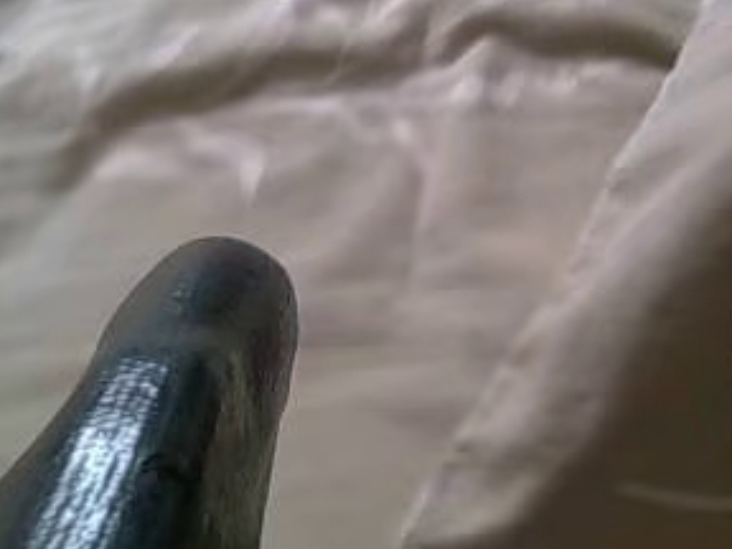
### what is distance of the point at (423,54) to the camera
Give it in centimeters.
36.3 cm, roughly.

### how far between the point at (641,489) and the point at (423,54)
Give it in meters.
Best guess: 0.221 m.

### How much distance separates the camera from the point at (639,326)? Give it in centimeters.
17.4 cm.

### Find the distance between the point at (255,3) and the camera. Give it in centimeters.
38.3 cm or so.

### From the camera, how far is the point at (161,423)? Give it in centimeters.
6.8 cm or so.

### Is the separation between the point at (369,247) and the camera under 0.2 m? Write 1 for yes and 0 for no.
0

